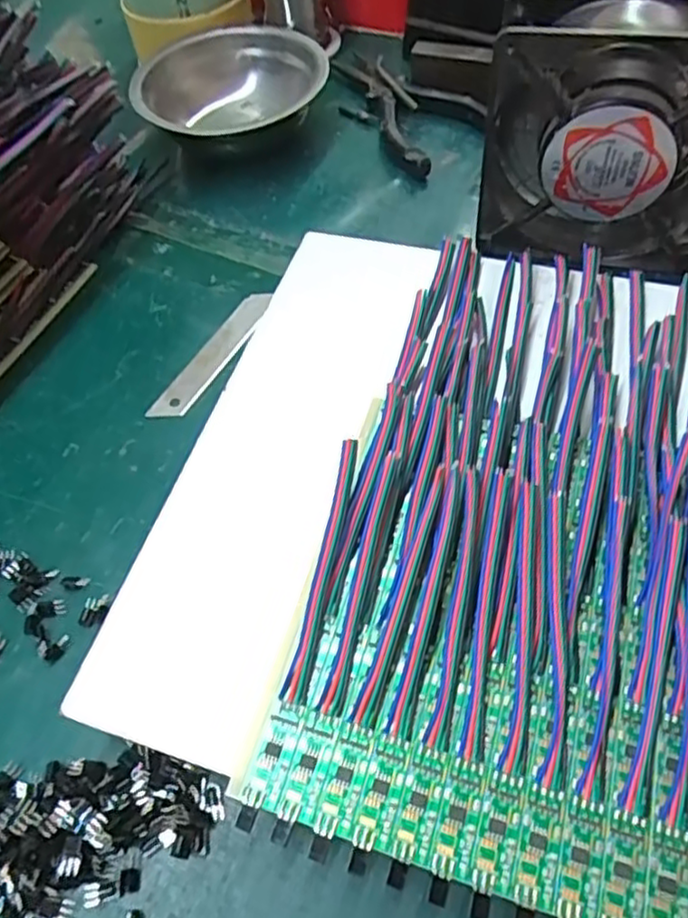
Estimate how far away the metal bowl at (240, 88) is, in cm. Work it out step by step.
Opposite edges: (133, 108), (327, 55)
True size ≈ 13.9 cm
Size in the image = sqrt((327 - 133)^2 + (108 - 55)^2) = 201 px
Focal length ≈ 670 px
Distance = focal length * true size / size in the image = 670 * 13.9 / 201 = 46.3 cm
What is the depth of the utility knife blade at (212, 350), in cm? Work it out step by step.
Opposite edges: (269, 293), (161, 417)
True size ≈ 8.8 cm
Size in the image = sqrt((269 - 161)^2 + (417 - 293)^2) = 164 px
Distance = focal length * true size / size in the image = 670 * 8.8 / 164 = 36.0 cm
